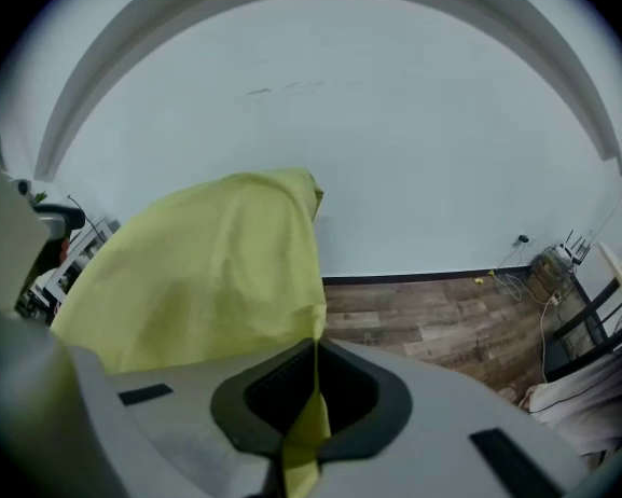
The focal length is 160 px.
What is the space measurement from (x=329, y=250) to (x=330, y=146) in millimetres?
474

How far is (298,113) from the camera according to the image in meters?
0.44

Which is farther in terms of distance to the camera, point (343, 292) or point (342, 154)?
point (343, 292)

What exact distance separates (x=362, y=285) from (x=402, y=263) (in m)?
0.27

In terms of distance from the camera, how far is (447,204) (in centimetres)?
57.8

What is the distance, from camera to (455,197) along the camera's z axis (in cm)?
55.2

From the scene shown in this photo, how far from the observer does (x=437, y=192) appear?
0.55m

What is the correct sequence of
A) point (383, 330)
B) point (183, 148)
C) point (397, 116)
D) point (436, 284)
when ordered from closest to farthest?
point (397, 116) → point (183, 148) → point (383, 330) → point (436, 284)

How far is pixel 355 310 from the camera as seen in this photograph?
862 mm

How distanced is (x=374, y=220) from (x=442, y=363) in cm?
82.1

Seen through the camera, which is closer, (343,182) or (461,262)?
(343,182)

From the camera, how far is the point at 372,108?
1.325 feet

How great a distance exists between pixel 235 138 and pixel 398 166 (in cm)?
59.2

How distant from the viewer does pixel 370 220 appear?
0.68m

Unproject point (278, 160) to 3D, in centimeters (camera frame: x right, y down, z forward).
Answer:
(-11.7, -31.8, 54.1)

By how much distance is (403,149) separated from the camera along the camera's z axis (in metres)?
0.47

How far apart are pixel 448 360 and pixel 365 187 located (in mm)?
964

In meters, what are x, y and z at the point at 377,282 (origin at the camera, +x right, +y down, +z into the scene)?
(0.410, 0.208, 0.936)

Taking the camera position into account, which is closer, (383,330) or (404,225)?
(404,225)

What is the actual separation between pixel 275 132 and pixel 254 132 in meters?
0.07

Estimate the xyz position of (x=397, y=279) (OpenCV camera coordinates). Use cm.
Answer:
(52.7, 18.6, 90.8)

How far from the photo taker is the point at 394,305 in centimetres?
84.4

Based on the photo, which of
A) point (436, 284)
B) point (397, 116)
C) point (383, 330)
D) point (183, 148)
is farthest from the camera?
point (436, 284)
